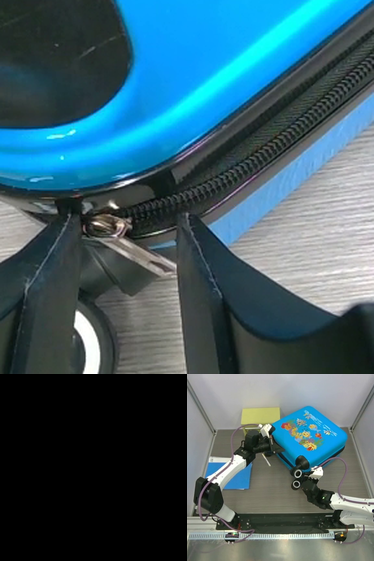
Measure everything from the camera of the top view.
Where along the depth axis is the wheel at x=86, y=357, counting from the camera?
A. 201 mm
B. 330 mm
A. 201 mm
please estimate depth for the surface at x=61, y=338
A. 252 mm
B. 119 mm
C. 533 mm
B. 119 mm
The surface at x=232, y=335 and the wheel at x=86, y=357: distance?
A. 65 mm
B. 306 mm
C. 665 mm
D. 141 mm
D. 141 mm
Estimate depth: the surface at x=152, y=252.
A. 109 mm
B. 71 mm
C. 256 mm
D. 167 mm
D. 167 mm
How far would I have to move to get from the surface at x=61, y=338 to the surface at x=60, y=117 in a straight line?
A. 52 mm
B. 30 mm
A. 52 mm
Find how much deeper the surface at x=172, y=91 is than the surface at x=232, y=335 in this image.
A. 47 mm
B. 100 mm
A. 47 mm
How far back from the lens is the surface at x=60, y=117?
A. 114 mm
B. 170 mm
A. 114 mm
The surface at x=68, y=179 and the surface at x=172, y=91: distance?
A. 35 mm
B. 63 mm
A. 35 mm
